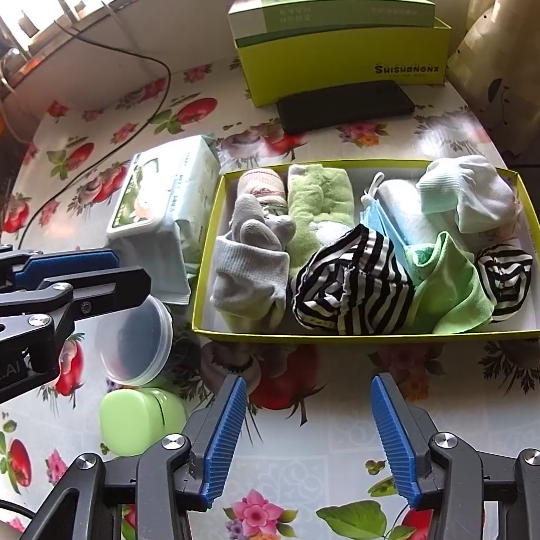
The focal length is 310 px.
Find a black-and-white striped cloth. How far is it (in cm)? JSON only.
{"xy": [353, 287], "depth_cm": 19.3}
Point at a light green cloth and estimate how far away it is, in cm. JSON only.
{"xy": [450, 301], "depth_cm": 20.1}
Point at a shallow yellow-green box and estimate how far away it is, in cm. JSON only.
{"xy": [539, 314], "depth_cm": 20.4}
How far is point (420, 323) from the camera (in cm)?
20.8
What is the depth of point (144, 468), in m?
0.065
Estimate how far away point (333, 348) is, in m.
0.234
